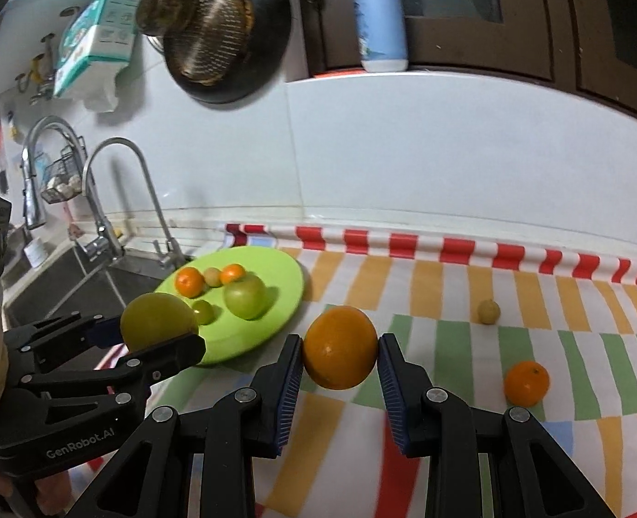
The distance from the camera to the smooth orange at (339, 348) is 11 centimeters.
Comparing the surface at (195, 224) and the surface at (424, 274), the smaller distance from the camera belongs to the surface at (424, 274).
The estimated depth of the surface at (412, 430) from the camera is 6 centimeters.
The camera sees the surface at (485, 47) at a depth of 26 centimeters.
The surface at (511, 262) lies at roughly 32 centimeters from the camera.
